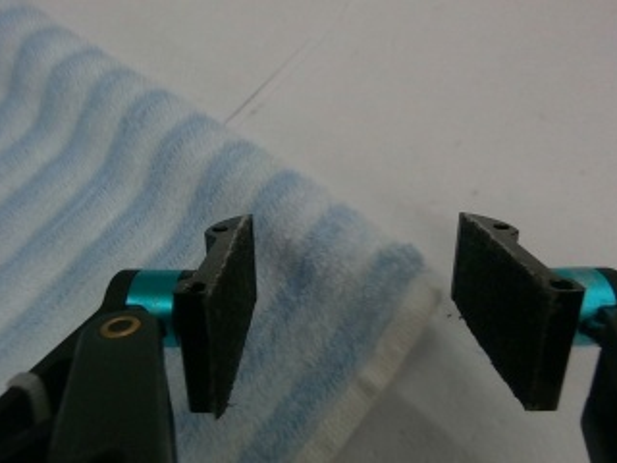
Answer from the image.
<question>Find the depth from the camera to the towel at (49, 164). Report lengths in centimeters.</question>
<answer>15.3 cm</answer>
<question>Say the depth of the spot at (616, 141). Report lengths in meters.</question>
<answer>0.132 m</answer>
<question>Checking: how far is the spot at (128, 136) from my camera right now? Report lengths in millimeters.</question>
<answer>146 mm</answer>
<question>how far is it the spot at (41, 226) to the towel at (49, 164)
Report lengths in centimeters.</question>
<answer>2.6 cm</answer>
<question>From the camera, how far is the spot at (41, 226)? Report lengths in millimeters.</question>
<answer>140 mm</answer>
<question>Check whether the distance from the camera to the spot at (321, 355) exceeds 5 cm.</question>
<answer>Yep</answer>
